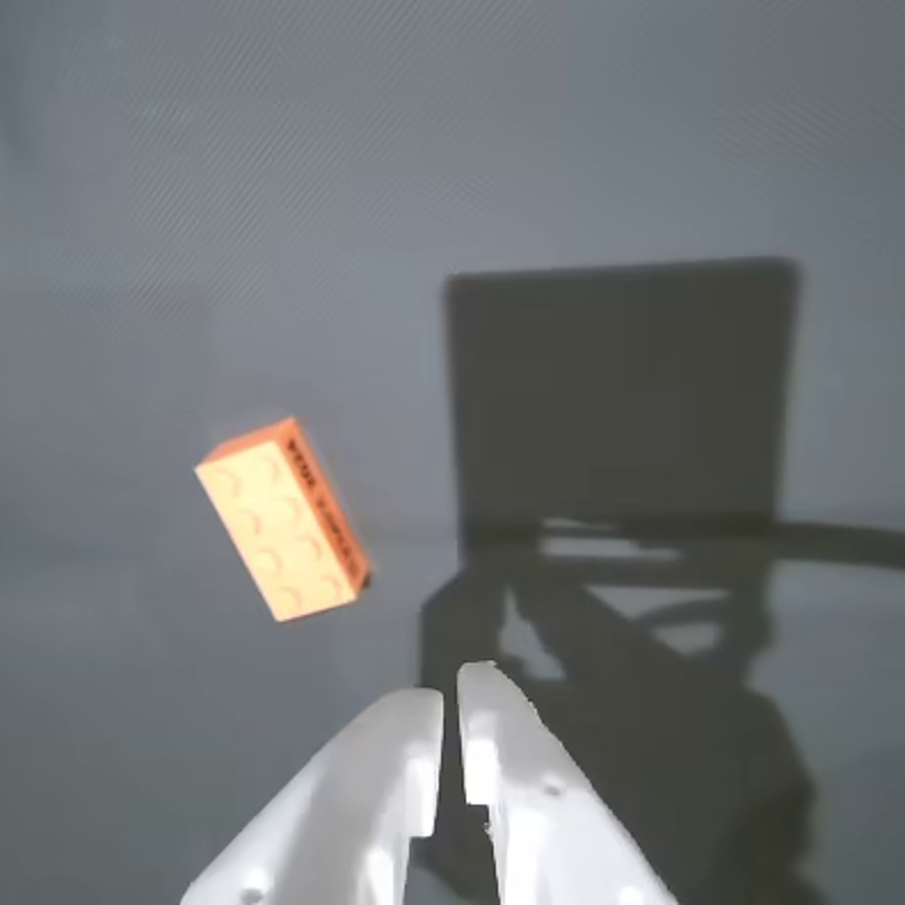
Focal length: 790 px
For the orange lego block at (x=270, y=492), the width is 0.8 inches.
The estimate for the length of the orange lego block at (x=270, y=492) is 1.4 inches.
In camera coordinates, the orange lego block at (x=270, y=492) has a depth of 5.9 inches.
